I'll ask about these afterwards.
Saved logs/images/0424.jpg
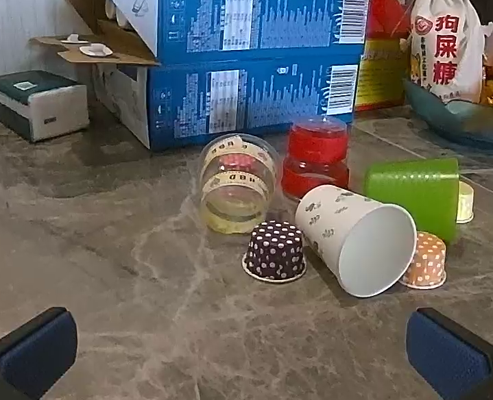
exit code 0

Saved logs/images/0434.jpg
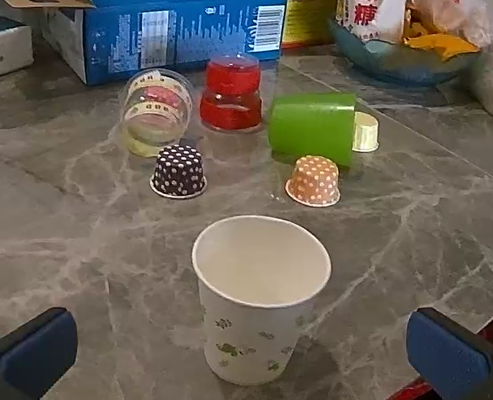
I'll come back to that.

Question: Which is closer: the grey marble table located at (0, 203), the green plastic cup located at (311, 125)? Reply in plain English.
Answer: The grey marble table is the nearer one.

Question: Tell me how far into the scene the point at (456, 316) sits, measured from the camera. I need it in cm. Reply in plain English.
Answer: Close to 34.7 cm.

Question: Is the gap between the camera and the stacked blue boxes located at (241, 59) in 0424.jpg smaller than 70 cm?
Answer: Yes.

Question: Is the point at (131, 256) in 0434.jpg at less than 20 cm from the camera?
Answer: No.

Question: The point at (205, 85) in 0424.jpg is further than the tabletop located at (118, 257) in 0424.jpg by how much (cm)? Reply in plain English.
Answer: It's 18.7 cm farther away.

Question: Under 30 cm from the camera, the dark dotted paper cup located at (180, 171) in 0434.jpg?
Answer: No.

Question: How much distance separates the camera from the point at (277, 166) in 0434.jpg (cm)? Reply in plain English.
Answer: Depth: 49.6 cm.

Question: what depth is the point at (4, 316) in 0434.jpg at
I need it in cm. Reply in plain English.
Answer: 30.4 cm.

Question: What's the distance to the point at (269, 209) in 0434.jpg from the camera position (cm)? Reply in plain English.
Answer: The camera is 43.4 cm from the point at (269, 209) in 0434.jpg.

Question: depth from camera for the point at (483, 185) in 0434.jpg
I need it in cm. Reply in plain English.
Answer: I'd say 50.9 cm.

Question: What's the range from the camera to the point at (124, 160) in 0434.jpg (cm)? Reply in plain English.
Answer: 47.8 cm.

